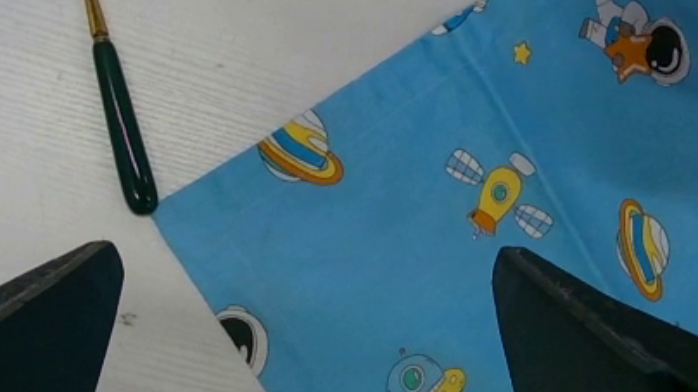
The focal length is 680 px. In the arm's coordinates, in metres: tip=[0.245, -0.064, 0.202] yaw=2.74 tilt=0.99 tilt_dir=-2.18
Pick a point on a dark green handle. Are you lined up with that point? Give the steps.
Dark green handle: pixel (133, 166)
Spot straight below the gripper: (207, 244)
Offset right in the picture ≈ -0.035 m
Offset up in the picture ≈ 0.036 m
Picture right, in the arm's axes = (cos(yaw), sin(yaw)) = (cos(2.74), sin(2.74)) = (-0.920, 0.391)
Picture up, in the arm's axes = (-sin(yaw), cos(yaw)) = (-0.391, -0.920)
Move = offset right × picture right + offset up × picture up = -0.035 × (-0.920, 0.391) + 0.036 × (-0.391, -0.920) = (0.018, -0.047) m
Target = tip + move = (0.245, -0.064) + (0.018, -0.047) = (0.263, -0.111) m
Length of the move = √(0.018² + (-0.047)²) = 0.050 m
Lined up (within 0.02 m)? 0.050 ≥ 0.02, so no
